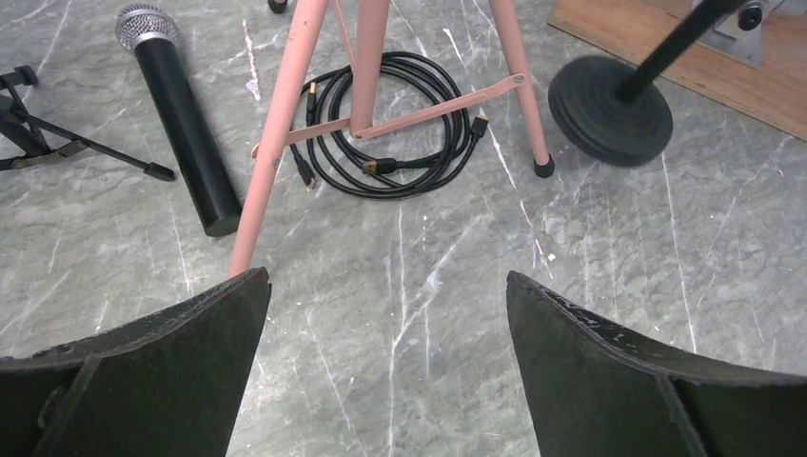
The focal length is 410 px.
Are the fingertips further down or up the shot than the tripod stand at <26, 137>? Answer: down
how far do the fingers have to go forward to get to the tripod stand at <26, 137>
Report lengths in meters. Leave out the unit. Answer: 0.167
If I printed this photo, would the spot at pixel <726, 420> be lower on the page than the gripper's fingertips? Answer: yes
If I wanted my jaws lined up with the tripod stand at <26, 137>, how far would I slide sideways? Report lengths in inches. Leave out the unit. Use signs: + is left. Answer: 11.1
